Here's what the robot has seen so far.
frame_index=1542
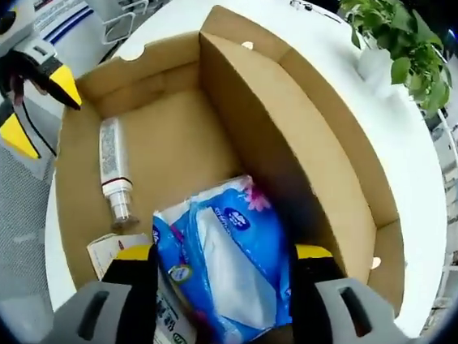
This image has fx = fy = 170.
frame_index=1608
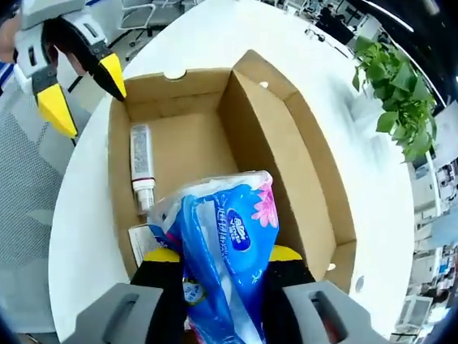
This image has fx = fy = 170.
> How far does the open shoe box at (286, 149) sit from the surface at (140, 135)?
Roughly 184 mm in a straight line.
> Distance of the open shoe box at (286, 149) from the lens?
I'd say 198 mm.
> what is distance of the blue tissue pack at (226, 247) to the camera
That's 69 mm.
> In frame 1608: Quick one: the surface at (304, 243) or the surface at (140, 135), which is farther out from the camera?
The surface at (140, 135) is the more distant one.
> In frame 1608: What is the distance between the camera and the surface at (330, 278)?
It's about 151 mm away.
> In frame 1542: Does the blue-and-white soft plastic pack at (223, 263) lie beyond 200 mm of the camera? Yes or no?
no
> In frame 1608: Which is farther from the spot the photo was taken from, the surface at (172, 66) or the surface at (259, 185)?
Farther: the surface at (172, 66)
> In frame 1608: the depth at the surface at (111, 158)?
Roughly 128 mm from the viewpoint.
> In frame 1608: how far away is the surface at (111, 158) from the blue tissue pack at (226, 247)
They're about 128 mm apart.
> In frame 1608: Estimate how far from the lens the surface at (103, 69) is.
Roughly 99 mm from the viewpoint.
